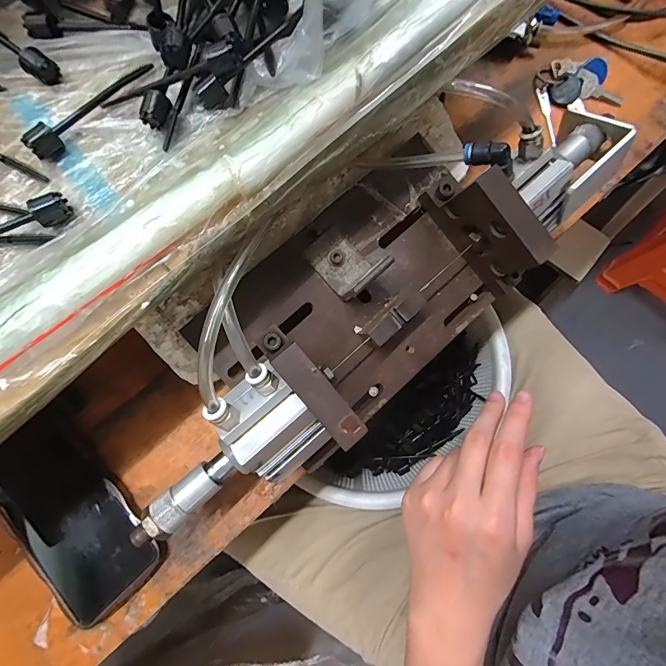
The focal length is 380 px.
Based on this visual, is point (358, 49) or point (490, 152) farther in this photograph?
point (490, 152)

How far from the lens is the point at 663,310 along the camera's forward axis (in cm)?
103.4

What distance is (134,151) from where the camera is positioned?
8.73 inches

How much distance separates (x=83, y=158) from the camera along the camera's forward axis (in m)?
0.220

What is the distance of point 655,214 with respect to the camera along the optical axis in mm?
1064

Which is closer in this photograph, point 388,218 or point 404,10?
point 404,10

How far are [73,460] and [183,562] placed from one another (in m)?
0.123

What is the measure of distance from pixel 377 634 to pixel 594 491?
0.874 feet

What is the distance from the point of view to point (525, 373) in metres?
0.474

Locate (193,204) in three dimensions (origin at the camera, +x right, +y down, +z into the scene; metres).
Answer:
(-0.070, -0.065, 0.192)

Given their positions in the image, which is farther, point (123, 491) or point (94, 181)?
point (123, 491)

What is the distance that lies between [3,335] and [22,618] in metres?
0.252

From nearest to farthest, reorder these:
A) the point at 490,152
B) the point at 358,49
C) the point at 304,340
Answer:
the point at 358,49 < the point at 490,152 < the point at 304,340

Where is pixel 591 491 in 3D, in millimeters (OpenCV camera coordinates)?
(256, 156, 376)

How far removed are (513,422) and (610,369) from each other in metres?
1.089

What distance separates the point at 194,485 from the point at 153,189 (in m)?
0.179

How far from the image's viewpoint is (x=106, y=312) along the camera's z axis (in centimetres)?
19.4

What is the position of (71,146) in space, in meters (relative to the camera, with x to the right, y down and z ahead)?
(-0.153, -0.110, 0.223)

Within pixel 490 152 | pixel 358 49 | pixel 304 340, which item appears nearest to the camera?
pixel 358 49

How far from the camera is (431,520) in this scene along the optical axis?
0.764 feet

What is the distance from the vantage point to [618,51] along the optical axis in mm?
400

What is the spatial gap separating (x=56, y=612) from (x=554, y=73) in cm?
66.1

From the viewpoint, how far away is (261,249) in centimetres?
30.6
